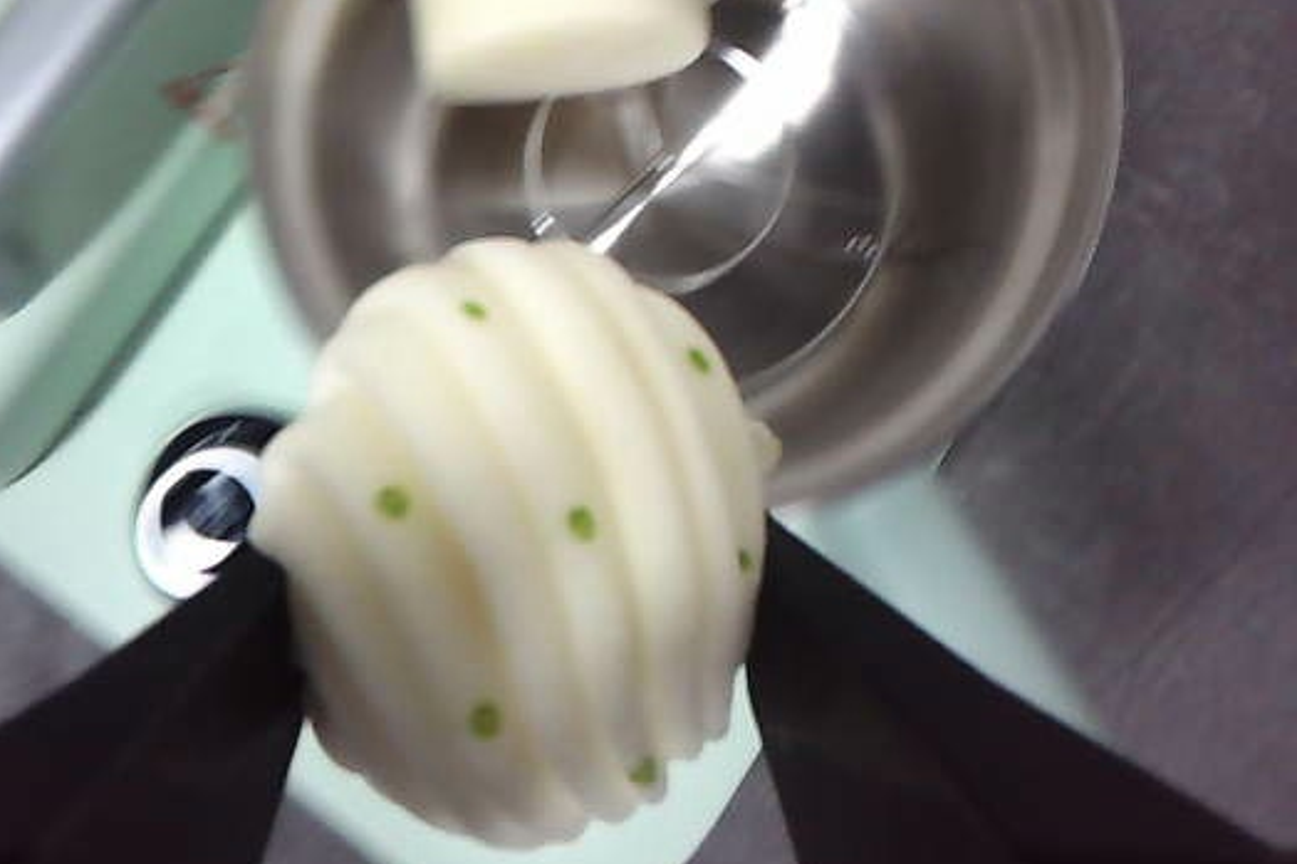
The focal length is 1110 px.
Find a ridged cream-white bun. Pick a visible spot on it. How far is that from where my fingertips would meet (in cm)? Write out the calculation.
Where the fingertips would meet: at (533, 551), depth ≈ 12.3 cm
Ridged cream-white bun: at (513, 508), depth ≈ 9.4 cm
Ahead = object depth − fingertip depth = 9.4 − 12.3 = -2.9 cm
Right of the fingertips ≈ -0.2 cm
Down from the fingertips ≈ -1.1 cm
Straight-line distance = √(ahead² + right² + down²) = √((-2.9)² + (-0.2)² + (-1.1)²) = 3.1 cm
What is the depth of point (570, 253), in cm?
10.8
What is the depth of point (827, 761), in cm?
9.3
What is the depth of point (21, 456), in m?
0.271
